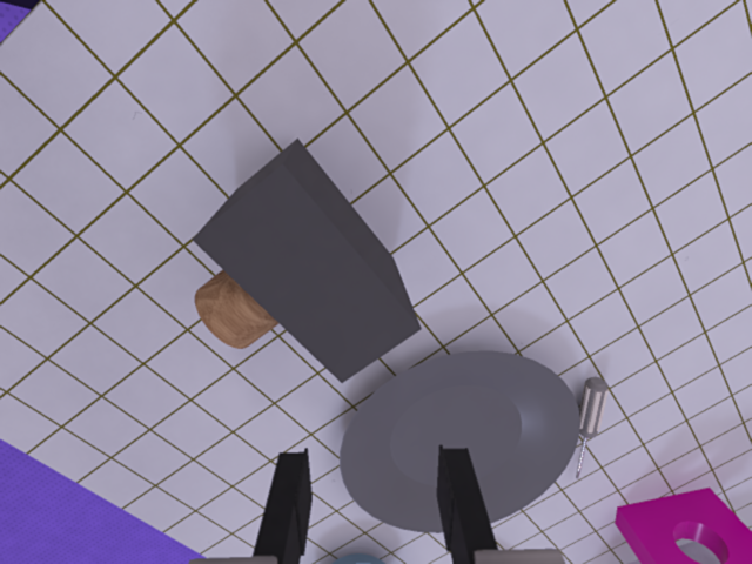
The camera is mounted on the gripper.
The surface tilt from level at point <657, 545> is 90°.
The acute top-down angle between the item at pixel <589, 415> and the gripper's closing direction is 87°.
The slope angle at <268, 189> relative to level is 0°.
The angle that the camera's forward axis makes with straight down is 26°.
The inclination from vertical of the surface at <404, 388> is 70°.
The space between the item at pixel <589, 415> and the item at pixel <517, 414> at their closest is 0.9 centimetres.
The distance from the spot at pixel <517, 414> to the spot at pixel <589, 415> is 6.1 centimetres.
